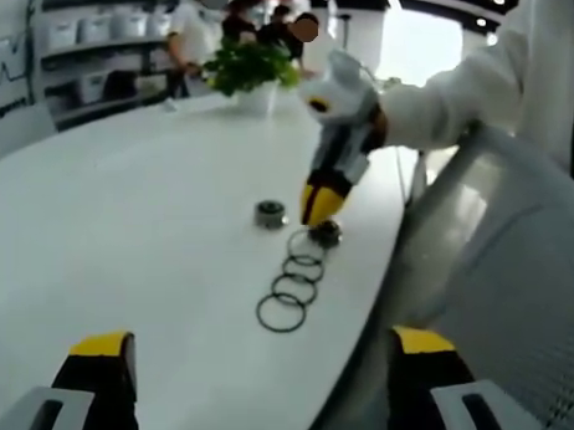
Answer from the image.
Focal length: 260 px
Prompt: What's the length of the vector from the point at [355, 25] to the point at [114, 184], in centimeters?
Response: approx. 566cm

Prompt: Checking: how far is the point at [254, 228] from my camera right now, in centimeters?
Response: approx. 33cm

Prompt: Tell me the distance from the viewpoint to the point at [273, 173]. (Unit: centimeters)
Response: approx. 48cm

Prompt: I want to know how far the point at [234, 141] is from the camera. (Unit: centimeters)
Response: approx. 64cm

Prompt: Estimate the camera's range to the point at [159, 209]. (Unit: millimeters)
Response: approx. 347mm

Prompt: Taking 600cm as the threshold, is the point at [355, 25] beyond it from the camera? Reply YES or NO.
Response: NO

